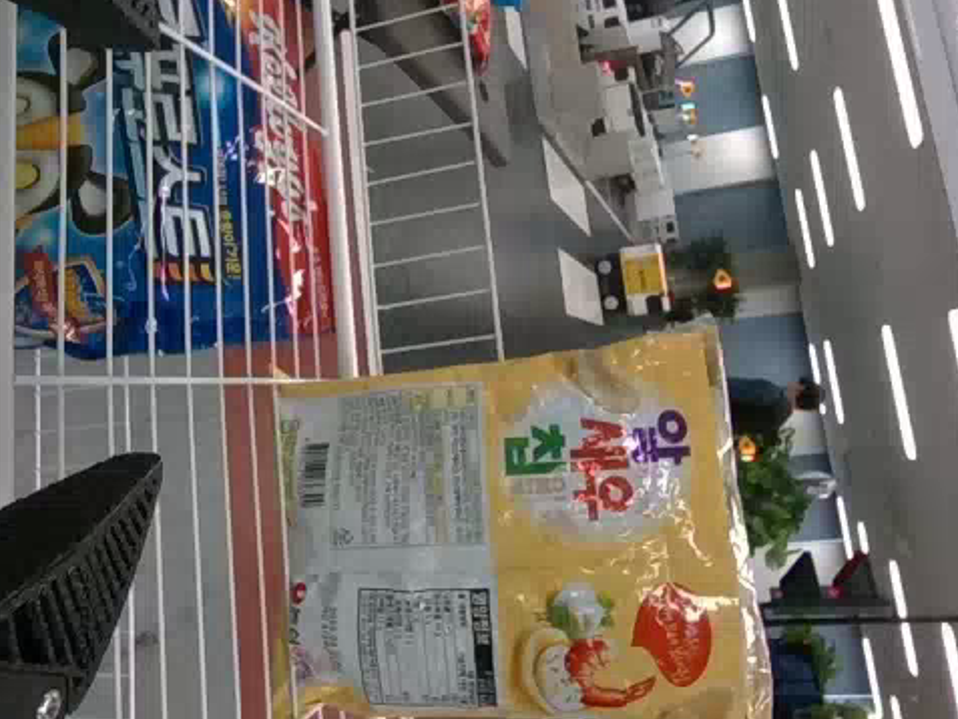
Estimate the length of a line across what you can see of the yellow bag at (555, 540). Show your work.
True span ≈ 21.6 cm
Opposite edges: (290, 552), (743, 532)
Span in pixels = √((743 − 290)² + (552 − 532)²) = 453 px
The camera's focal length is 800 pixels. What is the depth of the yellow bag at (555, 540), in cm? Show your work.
Distance = focal length × true span / span in pixels = 800 × 21.6 / 453 = 38.1 cm
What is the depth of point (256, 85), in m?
0.429
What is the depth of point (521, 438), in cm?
37.2
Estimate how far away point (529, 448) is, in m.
0.370
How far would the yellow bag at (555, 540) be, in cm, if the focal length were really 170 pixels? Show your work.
Distance = focal length × true span / span in pixels = 170 × 21.6 / 453 = 8.1 cm
